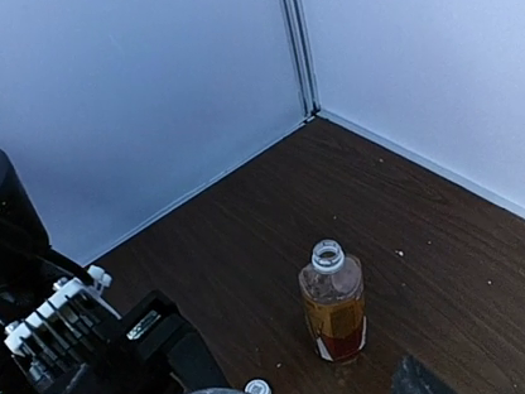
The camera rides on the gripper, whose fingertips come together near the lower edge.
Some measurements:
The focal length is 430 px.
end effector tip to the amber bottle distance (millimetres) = 337
